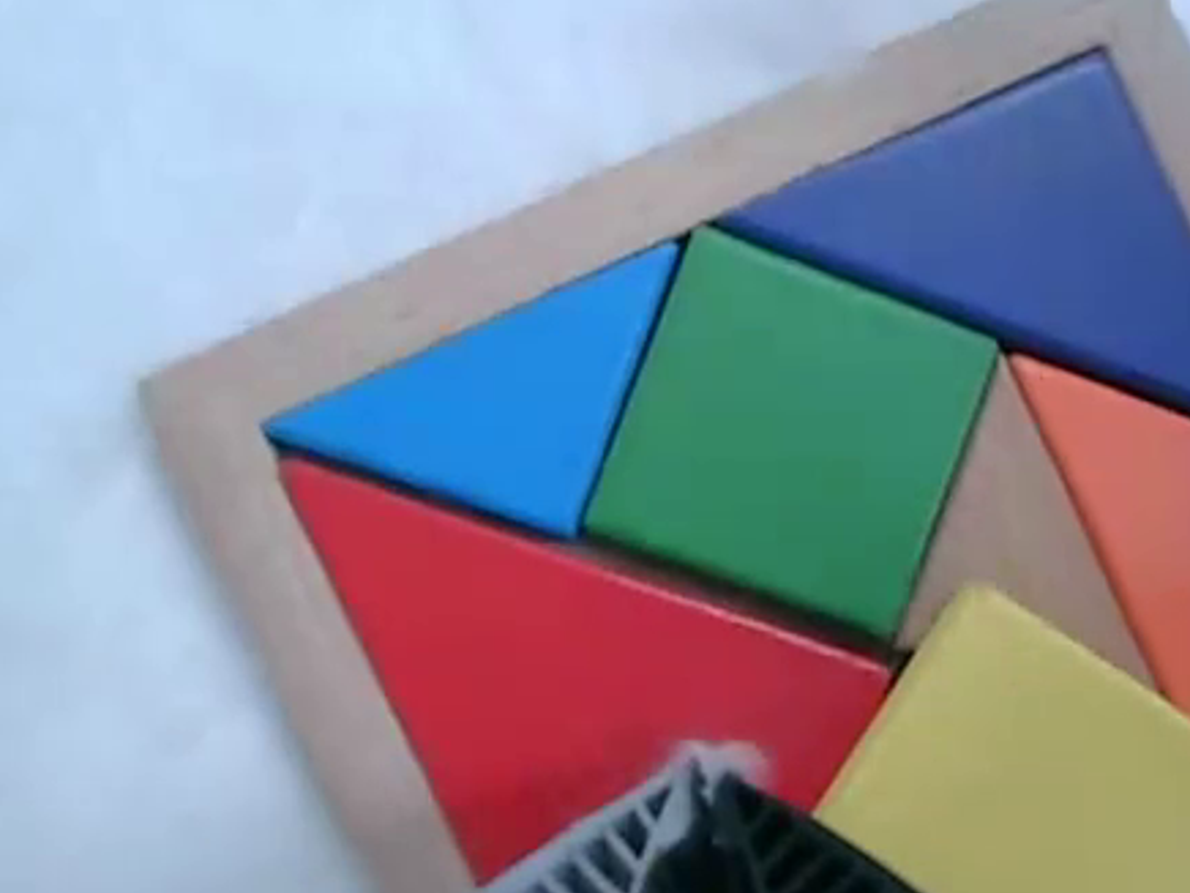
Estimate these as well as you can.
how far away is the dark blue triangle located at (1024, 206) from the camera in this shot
about 13.5 centimeters
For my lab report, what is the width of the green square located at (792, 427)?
about 3.5 centimeters
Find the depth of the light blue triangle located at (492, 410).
about 12.9 centimeters
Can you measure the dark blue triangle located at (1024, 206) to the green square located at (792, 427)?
about 3.6 centimeters
